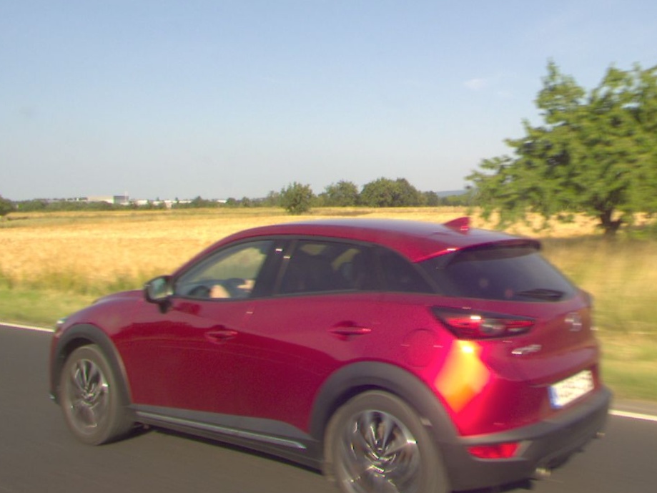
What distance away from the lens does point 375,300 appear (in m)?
3.73

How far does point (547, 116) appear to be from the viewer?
18.2 m

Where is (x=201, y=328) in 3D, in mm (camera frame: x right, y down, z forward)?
(-731, 466, 4454)

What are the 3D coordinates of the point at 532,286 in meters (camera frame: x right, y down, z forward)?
(0.95, 0.18, 3.17)

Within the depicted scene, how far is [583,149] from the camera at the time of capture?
17610 mm

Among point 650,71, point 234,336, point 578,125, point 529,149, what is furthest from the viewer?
point 529,149

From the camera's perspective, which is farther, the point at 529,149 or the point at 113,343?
the point at 529,149

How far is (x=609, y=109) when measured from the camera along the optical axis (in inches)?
716

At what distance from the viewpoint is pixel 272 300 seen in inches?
177

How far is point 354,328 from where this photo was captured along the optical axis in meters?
3.66

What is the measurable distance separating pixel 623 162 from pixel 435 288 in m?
14.5

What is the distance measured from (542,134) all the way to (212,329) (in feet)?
53.2

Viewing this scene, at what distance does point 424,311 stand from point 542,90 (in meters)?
18.4

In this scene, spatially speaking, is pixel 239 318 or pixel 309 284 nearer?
pixel 239 318

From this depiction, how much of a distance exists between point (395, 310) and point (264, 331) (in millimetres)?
888

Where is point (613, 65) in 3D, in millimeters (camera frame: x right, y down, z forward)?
(8046, -4940, 18692)

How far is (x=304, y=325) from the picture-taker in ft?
12.9

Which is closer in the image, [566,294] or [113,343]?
[566,294]

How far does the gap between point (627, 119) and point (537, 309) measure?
50.6 ft

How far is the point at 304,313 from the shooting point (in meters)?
3.91

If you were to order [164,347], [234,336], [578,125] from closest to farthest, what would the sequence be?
[234,336]
[164,347]
[578,125]

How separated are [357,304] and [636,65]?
16.4m

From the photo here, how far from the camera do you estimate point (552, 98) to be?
59.4ft
